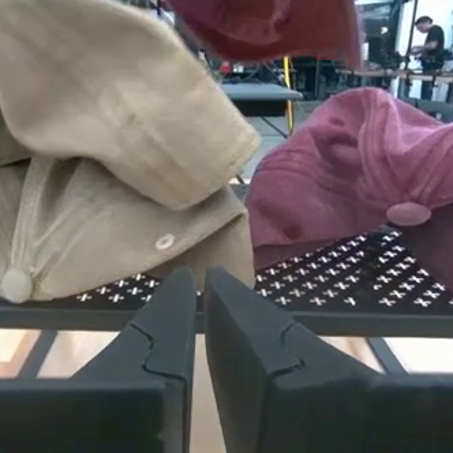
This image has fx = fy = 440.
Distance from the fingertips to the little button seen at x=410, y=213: seventeen centimetres.
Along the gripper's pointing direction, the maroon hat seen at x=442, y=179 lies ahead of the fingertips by eleven centimetres.
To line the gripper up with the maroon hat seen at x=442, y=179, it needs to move twelve centimetres to the right.
